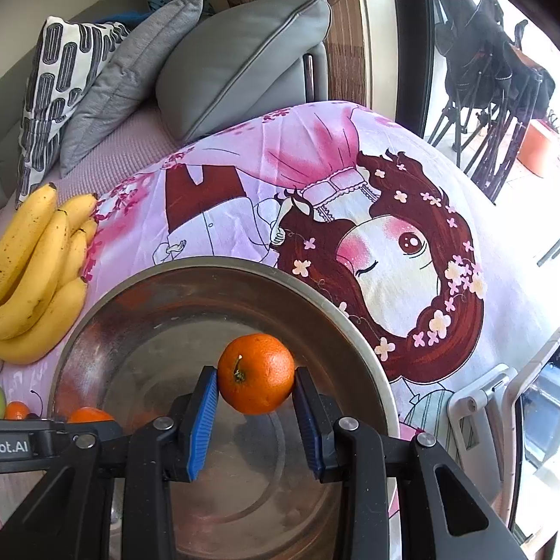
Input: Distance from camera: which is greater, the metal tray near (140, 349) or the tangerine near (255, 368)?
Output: the metal tray
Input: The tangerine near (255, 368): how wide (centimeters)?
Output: around 3cm
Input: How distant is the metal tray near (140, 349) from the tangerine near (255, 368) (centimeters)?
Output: around 11cm
